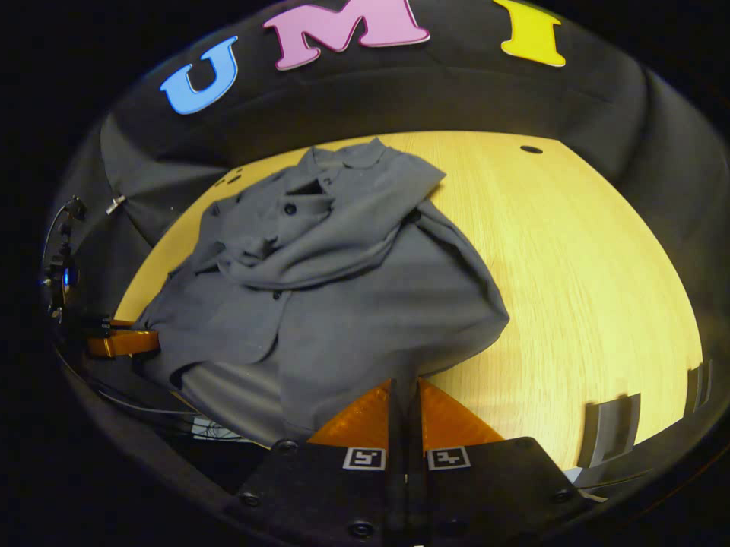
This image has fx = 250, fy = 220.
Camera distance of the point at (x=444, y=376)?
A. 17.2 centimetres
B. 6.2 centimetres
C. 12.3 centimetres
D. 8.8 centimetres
A
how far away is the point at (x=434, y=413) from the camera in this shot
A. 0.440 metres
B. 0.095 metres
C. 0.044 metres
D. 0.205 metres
B
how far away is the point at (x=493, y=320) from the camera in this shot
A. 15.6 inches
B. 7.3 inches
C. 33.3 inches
B
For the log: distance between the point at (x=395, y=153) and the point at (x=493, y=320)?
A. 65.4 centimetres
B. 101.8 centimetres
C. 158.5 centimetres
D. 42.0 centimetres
D
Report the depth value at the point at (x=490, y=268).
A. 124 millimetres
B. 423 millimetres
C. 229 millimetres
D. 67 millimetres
C
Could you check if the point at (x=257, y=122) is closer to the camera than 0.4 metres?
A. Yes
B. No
B
